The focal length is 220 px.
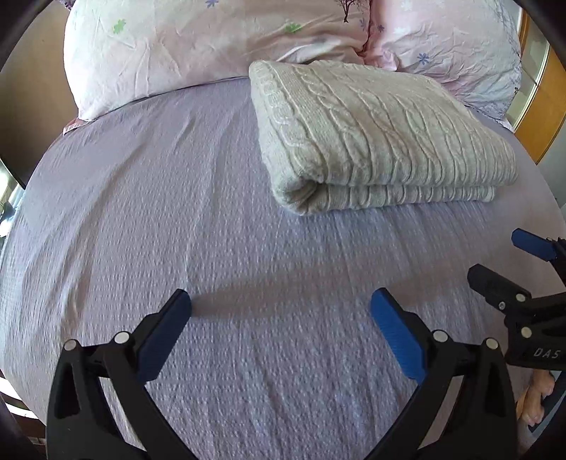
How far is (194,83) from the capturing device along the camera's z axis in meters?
0.23

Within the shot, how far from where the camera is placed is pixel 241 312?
0.363 feet

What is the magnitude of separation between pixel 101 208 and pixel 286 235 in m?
0.16

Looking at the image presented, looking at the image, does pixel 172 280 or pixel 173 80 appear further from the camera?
pixel 173 80

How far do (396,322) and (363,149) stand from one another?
92mm

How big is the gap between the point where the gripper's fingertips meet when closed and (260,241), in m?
0.03

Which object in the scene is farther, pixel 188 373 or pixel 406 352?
pixel 188 373

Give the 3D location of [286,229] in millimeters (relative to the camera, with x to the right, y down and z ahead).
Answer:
(1, -2, 136)

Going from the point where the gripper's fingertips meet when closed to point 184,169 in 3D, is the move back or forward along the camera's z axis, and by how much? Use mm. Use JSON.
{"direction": "forward", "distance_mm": 27}

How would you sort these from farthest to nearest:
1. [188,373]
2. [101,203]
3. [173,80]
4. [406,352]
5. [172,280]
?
[173,80] > [101,203] > [172,280] > [188,373] > [406,352]

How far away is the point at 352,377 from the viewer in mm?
94

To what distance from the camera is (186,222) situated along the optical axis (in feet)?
0.44

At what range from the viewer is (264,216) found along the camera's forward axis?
14.0 cm

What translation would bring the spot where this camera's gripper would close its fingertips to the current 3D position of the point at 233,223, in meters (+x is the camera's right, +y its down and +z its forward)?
(-0.032, -0.041, 0.006)

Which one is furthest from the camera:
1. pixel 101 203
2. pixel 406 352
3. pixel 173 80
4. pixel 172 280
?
pixel 173 80

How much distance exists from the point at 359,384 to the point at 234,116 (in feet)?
0.80

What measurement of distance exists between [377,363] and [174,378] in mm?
113

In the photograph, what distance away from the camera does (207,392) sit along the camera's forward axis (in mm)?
87

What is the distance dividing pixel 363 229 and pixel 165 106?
0.892 feet

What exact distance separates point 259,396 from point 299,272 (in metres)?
0.07

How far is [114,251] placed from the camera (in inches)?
4.76

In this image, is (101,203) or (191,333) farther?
(101,203)

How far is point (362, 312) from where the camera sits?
4.46 inches

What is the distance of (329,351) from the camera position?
4.01 inches

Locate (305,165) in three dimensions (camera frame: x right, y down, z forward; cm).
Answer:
(1.0, -3.3, 10.5)

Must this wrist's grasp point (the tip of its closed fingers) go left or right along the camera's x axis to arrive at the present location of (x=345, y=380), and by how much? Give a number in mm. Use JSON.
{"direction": "right", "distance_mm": 33}

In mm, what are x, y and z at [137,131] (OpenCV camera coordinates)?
(-170, -117, 190)
